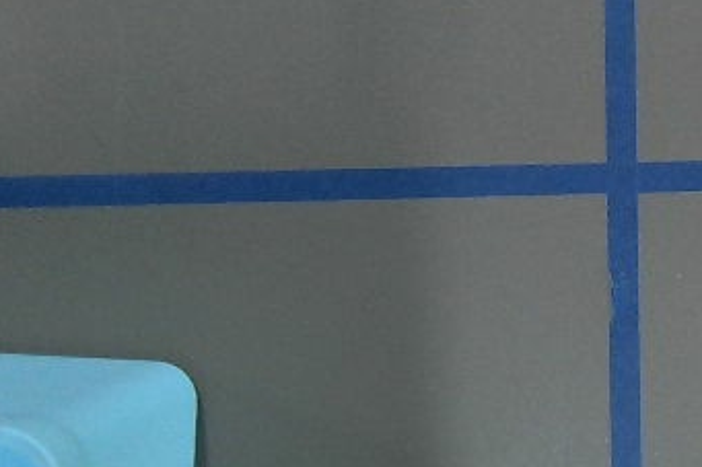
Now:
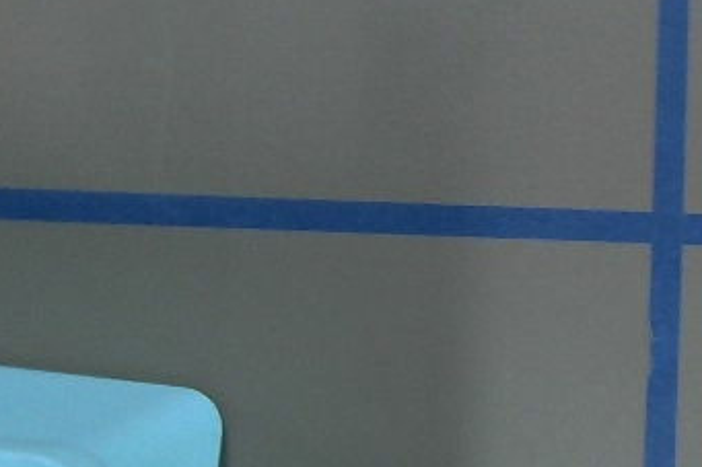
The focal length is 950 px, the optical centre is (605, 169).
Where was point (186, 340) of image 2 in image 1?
[161, 312]
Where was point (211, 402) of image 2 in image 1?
[184, 374]
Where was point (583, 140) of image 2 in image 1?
[533, 97]
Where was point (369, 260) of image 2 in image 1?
[332, 225]
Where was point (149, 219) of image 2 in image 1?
[117, 198]
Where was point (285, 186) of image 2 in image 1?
[246, 158]
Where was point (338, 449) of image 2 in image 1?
[315, 408]
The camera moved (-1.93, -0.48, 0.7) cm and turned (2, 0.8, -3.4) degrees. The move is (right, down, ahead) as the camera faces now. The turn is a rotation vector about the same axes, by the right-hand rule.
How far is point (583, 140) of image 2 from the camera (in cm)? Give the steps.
In image 1: (533, 97)
Lens distortion: small
Corrected for the turn = (533, 97) rotated by (-2, -0.8, 3.4) degrees = (523, 126)
Parallax in x = 523 - 583 = -60 px
Pixels from centre = 523 - 605 = -82 px
Depth = (focal length * move right - pixels from centre * move ahead) / parallax = (950 * (-1.93) - (-82) * 0.7) / (-60) = (-1833.5 - (-57.4)) / (-60) = -1776.1 / (-60) = 29.6 cm
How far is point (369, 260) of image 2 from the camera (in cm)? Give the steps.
In image 1: (332, 225)
Lens distortion: small
Corrected for the turn = (332, 225) rotated by (-2, -0.8, 3.4) degrees = (313, 242)
Parallax in x = 313 - 369 = -56 px
Pixels from centre = 313 - 605 = -292 px
Depth = (focal length * move right - pixels from centre * move ahead) / parallax = (950 * (-1.93) - (-292) * 0.7) / (-56) = (-1833.5 - (-204.4)) / (-56) = -1629.1 / (-56) = 29.1 cm
